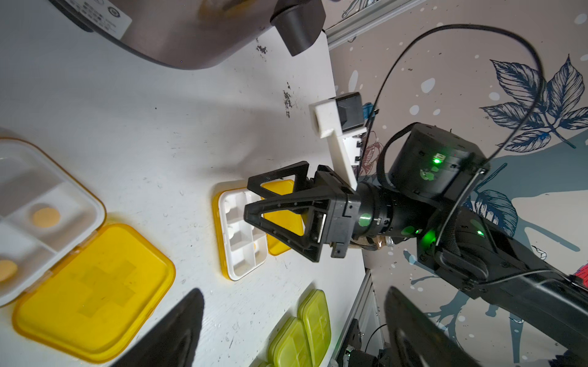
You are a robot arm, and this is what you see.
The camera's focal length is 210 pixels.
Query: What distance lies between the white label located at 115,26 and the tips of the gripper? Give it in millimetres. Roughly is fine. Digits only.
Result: 188
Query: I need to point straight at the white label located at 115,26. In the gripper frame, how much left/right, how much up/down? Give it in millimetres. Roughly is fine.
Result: left 115, then up 111
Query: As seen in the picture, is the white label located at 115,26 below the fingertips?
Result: no
